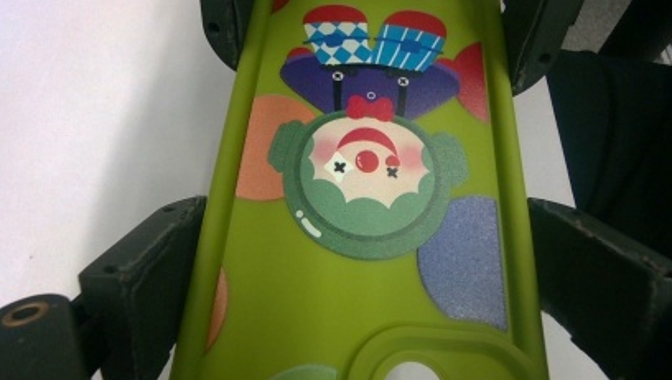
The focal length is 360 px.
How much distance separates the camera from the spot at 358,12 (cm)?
Looks like 9.7 cm.
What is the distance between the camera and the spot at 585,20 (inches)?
Roughly 47.0 in.
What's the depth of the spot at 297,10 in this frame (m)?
0.097 m or so.
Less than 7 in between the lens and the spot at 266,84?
yes
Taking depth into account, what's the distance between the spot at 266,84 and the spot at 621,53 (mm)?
Around 496 mm, point to point.
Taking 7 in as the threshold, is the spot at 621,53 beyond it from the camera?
yes
